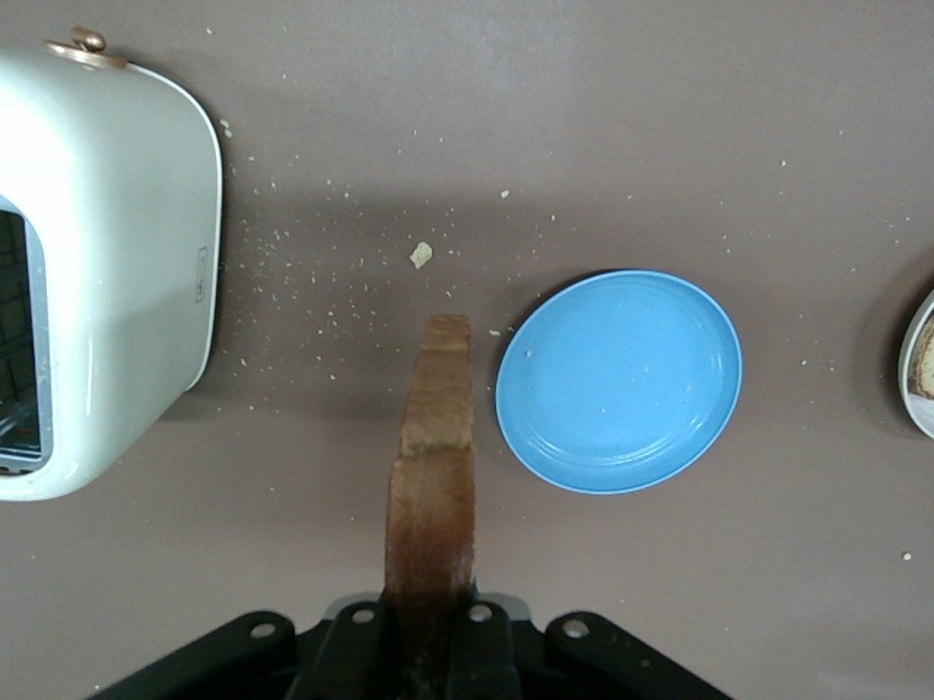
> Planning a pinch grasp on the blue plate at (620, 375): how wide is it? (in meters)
Roughly 0.197 meters.
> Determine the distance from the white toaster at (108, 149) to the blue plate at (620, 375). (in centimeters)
Roughly 37.3 centimeters.
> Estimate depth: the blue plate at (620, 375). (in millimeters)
Roughly 464 millimeters.
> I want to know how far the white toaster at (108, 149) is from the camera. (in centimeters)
Roughly 26.9 centimeters.
